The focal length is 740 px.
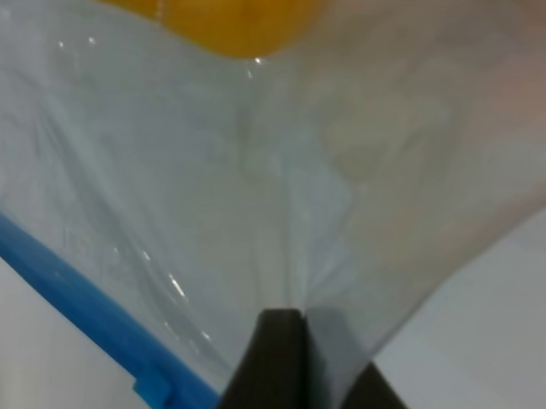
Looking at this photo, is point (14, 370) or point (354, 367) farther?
point (14, 370)

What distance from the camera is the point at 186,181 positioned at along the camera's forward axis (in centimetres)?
27.8

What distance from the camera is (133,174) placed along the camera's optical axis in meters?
0.296

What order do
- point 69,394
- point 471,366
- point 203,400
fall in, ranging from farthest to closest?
point 69,394 → point 203,400 → point 471,366

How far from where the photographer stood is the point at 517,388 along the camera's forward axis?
0.202 m

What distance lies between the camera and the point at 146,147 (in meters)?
0.291

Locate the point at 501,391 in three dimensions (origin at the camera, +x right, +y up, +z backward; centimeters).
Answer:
(6.2, -5.1, -20.6)

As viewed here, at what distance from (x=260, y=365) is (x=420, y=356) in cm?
13.6

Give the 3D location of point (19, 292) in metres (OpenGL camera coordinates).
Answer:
(-0.139, -0.048, -0.412)

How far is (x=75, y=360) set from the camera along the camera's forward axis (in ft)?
1.218

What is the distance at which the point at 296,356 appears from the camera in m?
0.099

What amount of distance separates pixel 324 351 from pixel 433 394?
0.132 m

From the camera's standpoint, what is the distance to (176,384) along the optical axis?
293mm

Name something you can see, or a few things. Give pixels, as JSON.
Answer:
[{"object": "bag", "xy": [253, 158]}, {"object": "blue zip strip", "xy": [43, 267]}]

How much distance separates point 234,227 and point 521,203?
0.105m

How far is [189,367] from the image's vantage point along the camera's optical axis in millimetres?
285

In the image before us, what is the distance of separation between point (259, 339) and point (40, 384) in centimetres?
32.7

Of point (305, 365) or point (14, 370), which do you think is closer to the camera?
point (305, 365)
